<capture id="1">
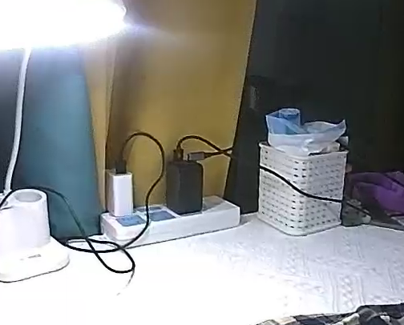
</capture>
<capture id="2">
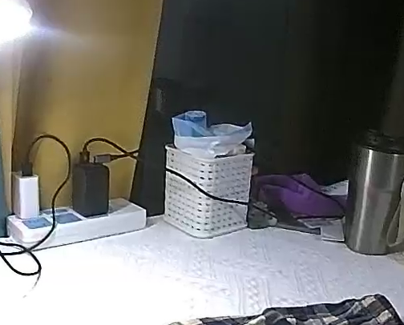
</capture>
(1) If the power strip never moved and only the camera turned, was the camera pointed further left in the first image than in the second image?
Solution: Yes
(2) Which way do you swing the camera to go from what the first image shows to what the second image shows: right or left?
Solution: Right
